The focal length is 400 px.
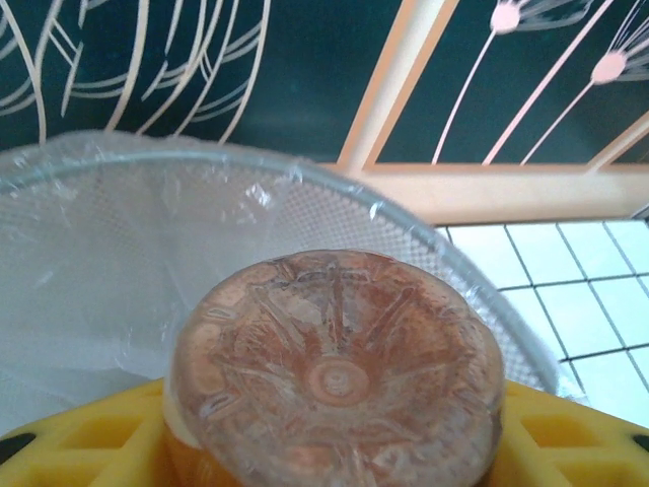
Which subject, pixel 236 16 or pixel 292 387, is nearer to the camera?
pixel 292 387

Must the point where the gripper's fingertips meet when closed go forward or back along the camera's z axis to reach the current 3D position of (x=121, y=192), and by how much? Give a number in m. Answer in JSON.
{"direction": "forward", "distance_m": 0.057}

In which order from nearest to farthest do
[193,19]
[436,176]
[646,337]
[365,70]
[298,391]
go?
[298,391], [193,19], [365,70], [436,176], [646,337]

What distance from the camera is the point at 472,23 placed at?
300 millimetres

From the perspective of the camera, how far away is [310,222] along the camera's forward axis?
17.4cm

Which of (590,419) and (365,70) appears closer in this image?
(590,419)

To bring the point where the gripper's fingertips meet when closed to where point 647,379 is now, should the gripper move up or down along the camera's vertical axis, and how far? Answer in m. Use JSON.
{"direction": "down", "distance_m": 0.136}

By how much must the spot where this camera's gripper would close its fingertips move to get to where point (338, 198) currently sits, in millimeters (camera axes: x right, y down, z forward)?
(5, -54, 72)

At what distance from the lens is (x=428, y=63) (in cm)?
32.4

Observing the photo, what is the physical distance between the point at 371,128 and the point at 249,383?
34.4 cm

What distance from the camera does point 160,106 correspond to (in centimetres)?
30.4

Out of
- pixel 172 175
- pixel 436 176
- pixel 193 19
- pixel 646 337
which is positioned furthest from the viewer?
pixel 646 337

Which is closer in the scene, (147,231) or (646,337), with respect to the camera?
(147,231)

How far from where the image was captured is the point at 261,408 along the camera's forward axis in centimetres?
6.0

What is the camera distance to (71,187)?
139 millimetres

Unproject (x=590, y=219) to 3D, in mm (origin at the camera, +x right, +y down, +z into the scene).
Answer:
(437, -43, 648)

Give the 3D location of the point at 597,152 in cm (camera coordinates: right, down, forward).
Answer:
(34.7, -11.7, 50.1)

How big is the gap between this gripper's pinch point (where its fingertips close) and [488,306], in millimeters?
93

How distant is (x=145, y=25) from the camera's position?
0.250 meters

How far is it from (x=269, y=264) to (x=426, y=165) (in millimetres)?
393

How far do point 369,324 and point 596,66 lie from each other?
423mm

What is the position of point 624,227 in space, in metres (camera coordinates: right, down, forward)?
(0.496, -0.030, 0.653)

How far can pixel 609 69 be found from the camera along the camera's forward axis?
37.5cm

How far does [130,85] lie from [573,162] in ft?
1.670

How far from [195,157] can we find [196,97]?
175 millimetres

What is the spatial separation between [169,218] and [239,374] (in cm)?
11.9

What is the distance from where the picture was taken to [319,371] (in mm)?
69
